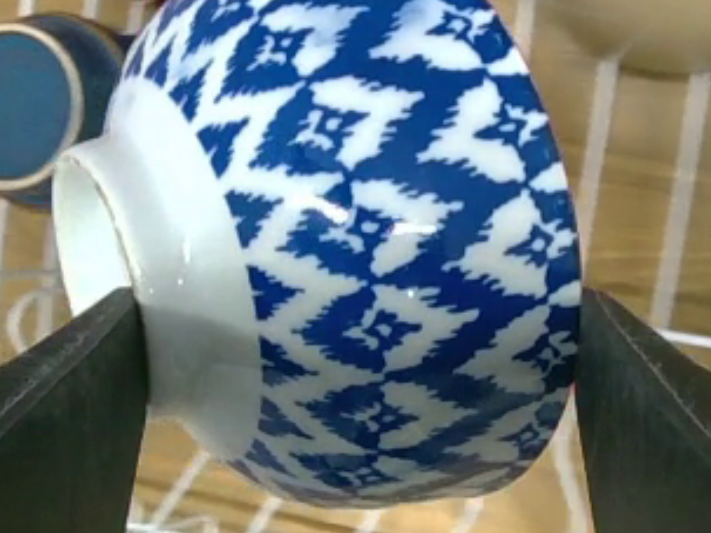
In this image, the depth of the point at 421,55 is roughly 13cm.
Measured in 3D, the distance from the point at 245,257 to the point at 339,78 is 3cm.
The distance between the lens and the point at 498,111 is 13cm.
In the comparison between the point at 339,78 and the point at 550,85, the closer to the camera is the point at 339,78.
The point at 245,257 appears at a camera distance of 13cm.
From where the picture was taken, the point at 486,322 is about 13cm away.
